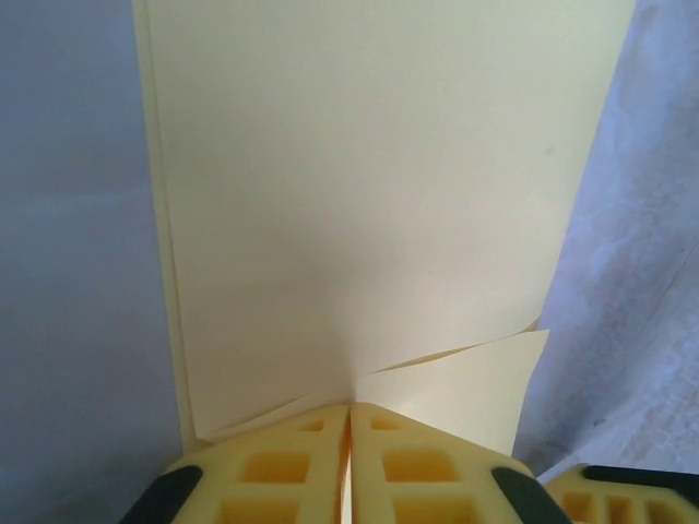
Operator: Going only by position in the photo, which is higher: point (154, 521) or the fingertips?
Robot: In the photo, the fingertips appear higher than point (154, 521).
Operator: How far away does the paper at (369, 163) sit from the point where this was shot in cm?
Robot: 7.1 centimetres, roughly.
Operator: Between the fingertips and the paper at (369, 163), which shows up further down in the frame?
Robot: The fingertips are further down in the frame.
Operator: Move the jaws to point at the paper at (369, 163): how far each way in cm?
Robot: 0.4 centimetres right and 5.6 centimetres up to line up with the paper at (369, 163).
